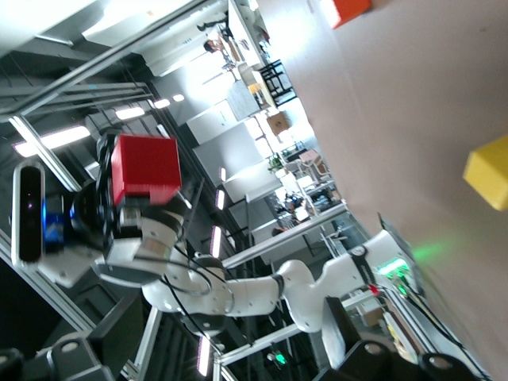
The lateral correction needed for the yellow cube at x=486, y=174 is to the right.
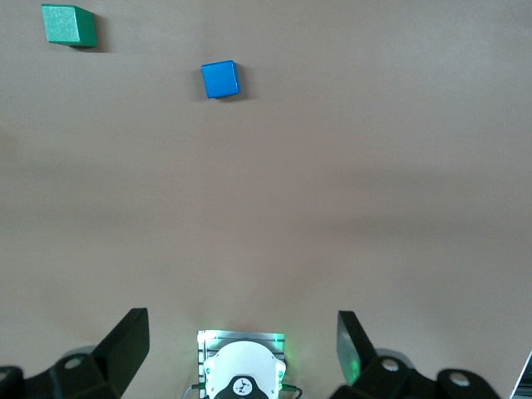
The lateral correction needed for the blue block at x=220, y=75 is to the left.
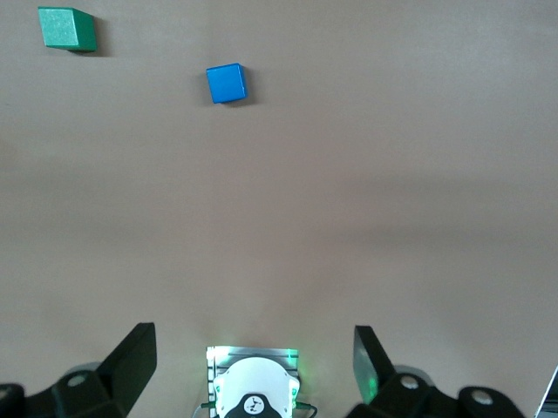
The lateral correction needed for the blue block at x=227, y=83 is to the left.
